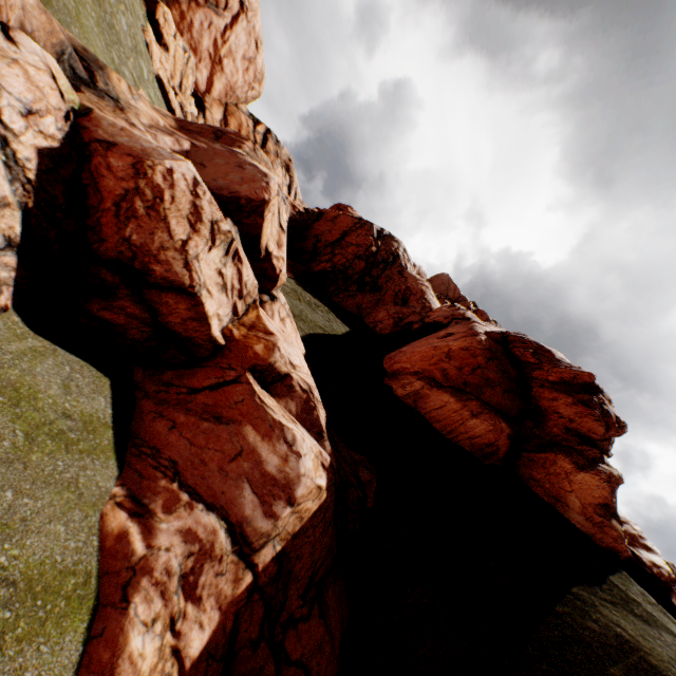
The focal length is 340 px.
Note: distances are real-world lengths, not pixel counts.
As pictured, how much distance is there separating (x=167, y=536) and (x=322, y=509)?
13.6ft

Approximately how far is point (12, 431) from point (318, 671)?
28.1 feet

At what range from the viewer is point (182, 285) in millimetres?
9266

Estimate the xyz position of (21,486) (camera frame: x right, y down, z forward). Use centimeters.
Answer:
(-534, 251, 571)

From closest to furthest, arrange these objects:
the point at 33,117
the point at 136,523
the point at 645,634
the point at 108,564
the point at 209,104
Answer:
1. the point at 108,564
2. the point at 136,523
3. the point at 33,117
4. the point at 645,634
5. the point at 209,104

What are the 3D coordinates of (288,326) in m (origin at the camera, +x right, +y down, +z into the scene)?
(-2.42, -0.55, 16.67)

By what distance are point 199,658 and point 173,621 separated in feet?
2.77

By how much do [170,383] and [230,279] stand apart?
3.87m

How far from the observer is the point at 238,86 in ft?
166

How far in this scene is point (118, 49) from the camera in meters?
18.2

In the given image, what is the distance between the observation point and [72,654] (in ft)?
16.6

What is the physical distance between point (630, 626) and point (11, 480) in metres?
17.3

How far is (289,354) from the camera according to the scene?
40.5ft

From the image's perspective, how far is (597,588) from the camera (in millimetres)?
12188

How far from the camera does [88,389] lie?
7.94m

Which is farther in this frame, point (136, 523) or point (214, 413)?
point (214, 413)

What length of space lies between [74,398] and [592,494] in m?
19.8

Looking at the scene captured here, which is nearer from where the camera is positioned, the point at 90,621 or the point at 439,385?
the point at 90,621

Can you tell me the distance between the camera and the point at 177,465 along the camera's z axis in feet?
26.1

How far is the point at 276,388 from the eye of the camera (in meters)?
11.1

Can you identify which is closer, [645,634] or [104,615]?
[104,615]

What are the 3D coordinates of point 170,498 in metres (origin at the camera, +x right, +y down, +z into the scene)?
(-3.62, 3.46, 7.32)

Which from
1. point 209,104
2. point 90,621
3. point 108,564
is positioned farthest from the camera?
point 209,104
